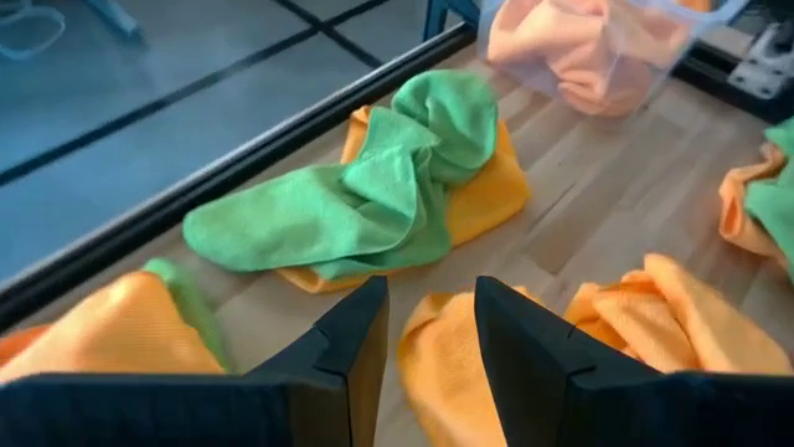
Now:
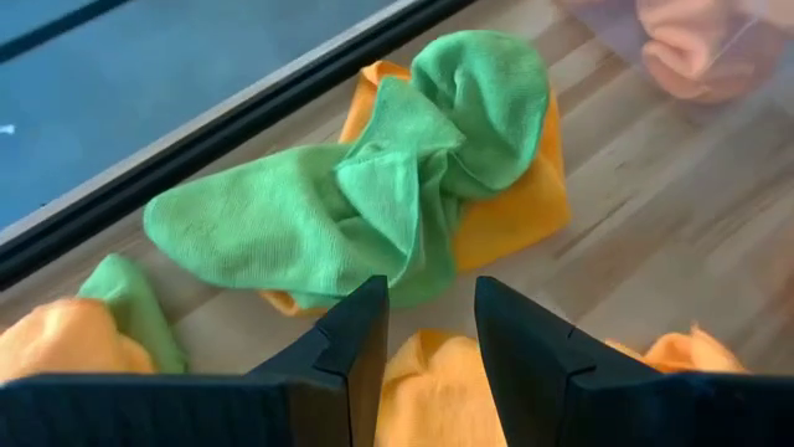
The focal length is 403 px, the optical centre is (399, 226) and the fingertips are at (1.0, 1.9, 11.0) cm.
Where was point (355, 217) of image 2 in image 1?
[364, 203]
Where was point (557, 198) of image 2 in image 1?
[518, 178]
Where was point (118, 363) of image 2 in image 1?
[174, 320]
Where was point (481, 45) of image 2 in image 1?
[442, 78]
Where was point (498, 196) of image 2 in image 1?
[473, 181]
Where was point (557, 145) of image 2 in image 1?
[510, 148]
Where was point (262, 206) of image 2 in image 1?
[287, 204]
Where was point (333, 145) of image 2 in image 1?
[336, 164]
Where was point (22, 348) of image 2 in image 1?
[92, 314]
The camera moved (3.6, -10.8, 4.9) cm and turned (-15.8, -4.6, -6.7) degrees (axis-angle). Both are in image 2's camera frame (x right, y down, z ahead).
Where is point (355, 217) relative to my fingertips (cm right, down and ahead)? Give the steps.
Match in image 1: (364, 203)
Lens distortion: small
Without the rotation = (364, 203) rotated by (15.8, 4.6, 6.7) degrees = (405, 85)
Shift in y = 85 - 217 = -132 px
Pixels from centre = 85 - 226 = -141 px
Depth = (focal length * move down - pixels from centre * move ahead) / shift = (403 * (-10.8) - (-141) * 4.9) / (-132) = (-4352.4 - (-690.9)) / (-132) = -3661.5 / (-132) = 27.7 cm
Right of the camera = (x - centre x) * depth / focal length = (355 - 399) * 27.7 / 403 = -3.0 cm
Down from the camera = (y - centre y) * depth / focal length = (217 - 226) * 27.7 / 403 = -0.6 cm
Offset = (right, down, depth) - fingertips = (-3.0, -0.6, 27.7) - (1.0, 1.9, 11.0) = (-4.0, -2.5, 16.7) cm
Would the fingertips close on that exact spot? no
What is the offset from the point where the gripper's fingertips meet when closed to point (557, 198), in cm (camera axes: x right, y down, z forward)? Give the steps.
Match in image 1: (518, 178)
Lens distortion: small
Without the rotation = (518, 178) rotated by (15.8, 4.6, 6.7) degrees = (576, 74)
Shift in y = 74 - 198 = -124 px
Pixels from centre = 74 - 226 = -152 px
Depth = (focal length * move down - pixels from centre * move ahead) / shift = (403 * (-10.8) - (-152) * 4.9) / (-124) = (-4352.4 - (-744.8)) / (-124) = -3607.6 / (-124) = 29.1 cm
Right of the camera = (x - centre x) * depth / focal length = (557 - 399) * 29.1 / 403 = 11.4 cm
Down from the camera = (y - centre y) * depth / focal length = (198 - 226) * 29.1 / 403 = -2.0 cm
Offset = (right, down, depth) - fingertips = (11.4, -2.0, 29.1) - (1.0, 1.9, 11.0) = (10.4, -3.9, 18.1) cm
Would the fingertips close on that exact spot? no
